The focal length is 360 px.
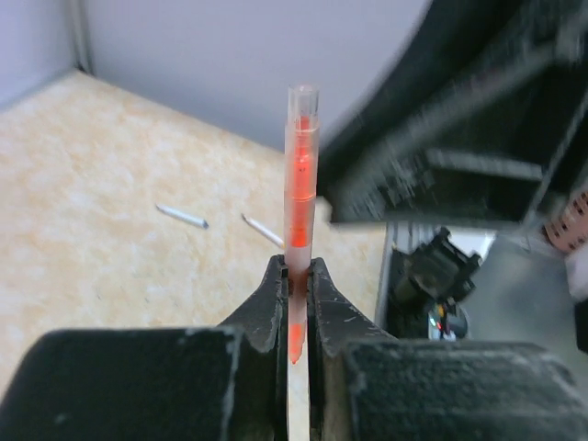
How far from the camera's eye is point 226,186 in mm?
634

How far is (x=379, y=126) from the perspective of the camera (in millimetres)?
126

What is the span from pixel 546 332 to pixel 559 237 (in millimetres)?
250

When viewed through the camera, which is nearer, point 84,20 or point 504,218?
point 504,218

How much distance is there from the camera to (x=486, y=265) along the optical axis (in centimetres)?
67.9

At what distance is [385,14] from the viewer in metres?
0.57

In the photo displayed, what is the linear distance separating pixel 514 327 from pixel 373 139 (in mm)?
612

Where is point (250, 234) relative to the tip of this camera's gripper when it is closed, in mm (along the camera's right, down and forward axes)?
(-79, 3, 430)

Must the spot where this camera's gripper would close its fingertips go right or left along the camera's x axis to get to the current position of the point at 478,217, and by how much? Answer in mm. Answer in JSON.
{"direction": "right", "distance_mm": 64}

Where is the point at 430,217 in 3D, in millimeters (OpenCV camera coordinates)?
(46, -1, 126)

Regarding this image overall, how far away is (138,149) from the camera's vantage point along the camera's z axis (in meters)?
0.64

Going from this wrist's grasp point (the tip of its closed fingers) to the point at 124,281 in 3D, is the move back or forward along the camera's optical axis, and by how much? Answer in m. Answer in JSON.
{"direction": "forward", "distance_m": 0.320}

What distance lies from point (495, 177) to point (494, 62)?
39 mm

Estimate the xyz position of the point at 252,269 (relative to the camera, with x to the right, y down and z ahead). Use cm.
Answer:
(-7.0, 7.2, 53.7)

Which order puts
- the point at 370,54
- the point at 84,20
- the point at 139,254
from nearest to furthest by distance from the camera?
the point at 139,254
the point at 370,54
the point at 84,20

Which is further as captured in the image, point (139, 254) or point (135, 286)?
point (139, 254)

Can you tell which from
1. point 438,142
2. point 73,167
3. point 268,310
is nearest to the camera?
point 268,310

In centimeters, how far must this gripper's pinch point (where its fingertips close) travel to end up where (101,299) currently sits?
39.5

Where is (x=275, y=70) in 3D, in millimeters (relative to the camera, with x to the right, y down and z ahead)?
(-45, -288, 684)

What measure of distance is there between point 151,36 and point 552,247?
94.6 cm

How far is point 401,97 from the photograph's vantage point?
0.415 feet

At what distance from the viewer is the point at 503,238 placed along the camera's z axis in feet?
2.45

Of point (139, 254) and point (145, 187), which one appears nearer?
point (139, 254)

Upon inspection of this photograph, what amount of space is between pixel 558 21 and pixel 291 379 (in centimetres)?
12.6

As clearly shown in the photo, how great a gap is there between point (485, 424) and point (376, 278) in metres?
0.58

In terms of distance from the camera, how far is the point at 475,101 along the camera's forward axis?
11.3cm

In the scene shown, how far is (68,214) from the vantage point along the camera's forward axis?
512mm
